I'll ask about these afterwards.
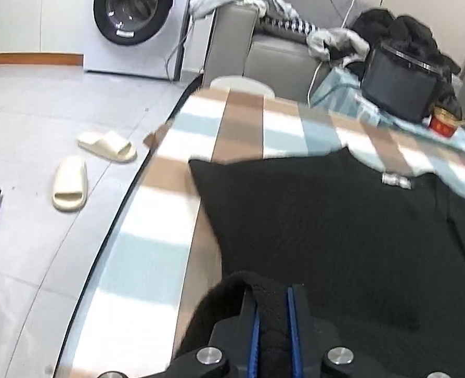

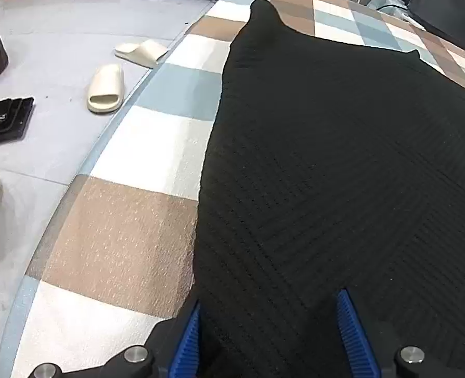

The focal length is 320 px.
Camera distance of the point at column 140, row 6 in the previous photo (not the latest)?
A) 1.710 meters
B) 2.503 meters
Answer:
A) 1.710 meters
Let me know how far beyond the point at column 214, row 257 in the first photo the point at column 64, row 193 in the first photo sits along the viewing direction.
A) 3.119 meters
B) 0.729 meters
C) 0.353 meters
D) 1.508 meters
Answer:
B) 0.729 meters
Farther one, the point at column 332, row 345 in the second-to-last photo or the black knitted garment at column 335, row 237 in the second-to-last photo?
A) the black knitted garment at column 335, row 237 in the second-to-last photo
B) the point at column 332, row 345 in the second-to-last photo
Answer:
A) the black knitted garment at column 335, row 237 in the second-to-last photo
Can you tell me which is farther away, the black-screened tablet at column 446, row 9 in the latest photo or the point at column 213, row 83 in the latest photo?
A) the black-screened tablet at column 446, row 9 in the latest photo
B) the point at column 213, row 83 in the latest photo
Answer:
A) the black-screened tablet at column 446, row 9 in the latest photo
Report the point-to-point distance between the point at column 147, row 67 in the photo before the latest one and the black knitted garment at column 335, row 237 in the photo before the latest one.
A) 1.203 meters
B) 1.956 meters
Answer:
B) 1.956 meters
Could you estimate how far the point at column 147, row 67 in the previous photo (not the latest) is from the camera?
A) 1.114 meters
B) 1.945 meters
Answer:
B) 1.945 meters
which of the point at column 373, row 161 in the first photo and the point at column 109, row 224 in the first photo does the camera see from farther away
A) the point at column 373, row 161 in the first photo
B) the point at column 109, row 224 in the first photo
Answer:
B) the point at column 109, row 224 in the first photo
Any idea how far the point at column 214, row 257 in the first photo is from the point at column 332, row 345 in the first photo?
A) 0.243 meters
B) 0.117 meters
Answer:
A) 0.243 meters
